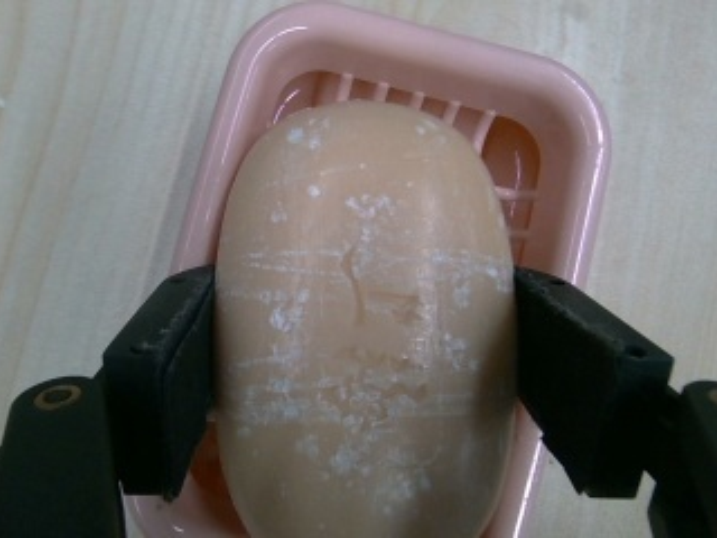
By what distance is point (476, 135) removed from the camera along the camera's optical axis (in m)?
0.12

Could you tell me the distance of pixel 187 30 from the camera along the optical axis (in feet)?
0.43

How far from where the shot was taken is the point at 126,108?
0.13 meters

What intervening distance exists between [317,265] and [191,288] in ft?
0.07

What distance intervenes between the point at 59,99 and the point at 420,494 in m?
0.13

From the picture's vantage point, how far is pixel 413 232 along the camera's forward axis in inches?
3.11

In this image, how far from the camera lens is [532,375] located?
0.288 feet

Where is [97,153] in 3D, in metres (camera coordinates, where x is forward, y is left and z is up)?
(0.127, 0.072, 0.032)

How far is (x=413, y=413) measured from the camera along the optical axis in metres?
0.08

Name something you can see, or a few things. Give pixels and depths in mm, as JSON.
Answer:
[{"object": "pink soap dish", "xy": [588, 144], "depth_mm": 111}]

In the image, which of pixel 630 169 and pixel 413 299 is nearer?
pixel 413 299

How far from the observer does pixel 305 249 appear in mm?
78

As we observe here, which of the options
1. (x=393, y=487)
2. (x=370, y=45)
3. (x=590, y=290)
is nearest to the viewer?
(x=393, y=487)

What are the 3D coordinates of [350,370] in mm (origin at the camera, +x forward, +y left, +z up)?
(75, 1, -16)

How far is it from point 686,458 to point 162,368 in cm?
6.8

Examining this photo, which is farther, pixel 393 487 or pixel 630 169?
pixel 630 169

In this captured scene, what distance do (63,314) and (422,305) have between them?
0.334 feet

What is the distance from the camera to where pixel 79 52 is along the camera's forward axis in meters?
0.13
